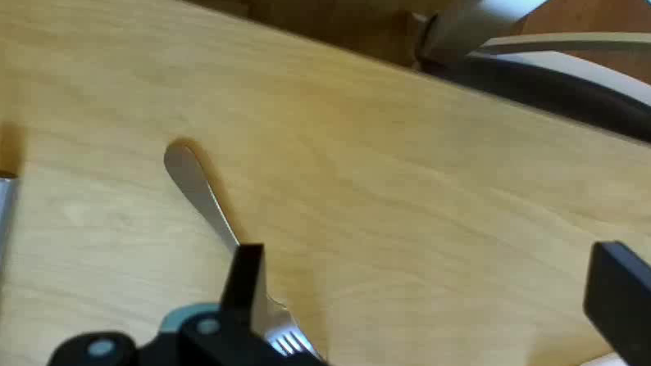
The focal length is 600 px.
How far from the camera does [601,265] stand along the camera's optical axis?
15.4 centimetres

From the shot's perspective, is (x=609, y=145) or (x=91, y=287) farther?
(x=91, y=287)

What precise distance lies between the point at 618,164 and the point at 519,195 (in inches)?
2.82

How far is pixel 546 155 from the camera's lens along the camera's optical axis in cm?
43.4

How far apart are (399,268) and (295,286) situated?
0.271ft

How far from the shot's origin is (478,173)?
43.9 cm

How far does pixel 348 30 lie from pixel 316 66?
32.39 inches

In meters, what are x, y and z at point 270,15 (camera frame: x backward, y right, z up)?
(-1.223, -0.111, 0.341)

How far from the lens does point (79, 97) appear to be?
440mm

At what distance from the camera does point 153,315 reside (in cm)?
48.4

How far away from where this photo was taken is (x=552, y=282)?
457 millimetres

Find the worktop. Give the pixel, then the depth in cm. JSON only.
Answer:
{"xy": [403, 153], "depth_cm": 43.9}

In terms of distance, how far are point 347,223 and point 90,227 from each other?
0.200 m

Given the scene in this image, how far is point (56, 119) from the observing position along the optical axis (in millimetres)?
445

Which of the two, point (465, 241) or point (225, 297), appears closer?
point (225, 297)

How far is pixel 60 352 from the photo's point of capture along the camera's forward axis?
107 millimetres

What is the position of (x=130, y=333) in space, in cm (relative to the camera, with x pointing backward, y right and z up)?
(-49.0, -16.0, -12.4)

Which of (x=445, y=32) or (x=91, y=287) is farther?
(x=445, y=32)
